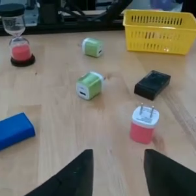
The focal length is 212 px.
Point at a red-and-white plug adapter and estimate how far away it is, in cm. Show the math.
Location: (143, 124)
Opposite edges: (141, 143), (147, 106)
Span in pixels = sqrt((147 - 141)**2 + (143 - 106)**2) = 37 px
Real span ~ 4.6 cm
Depth = focal length * real span / span in pixels = 212 * 4.6 / 37 = 26.4 cm
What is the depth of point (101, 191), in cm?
21.3
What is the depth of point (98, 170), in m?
0.23
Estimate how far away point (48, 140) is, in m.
0.26
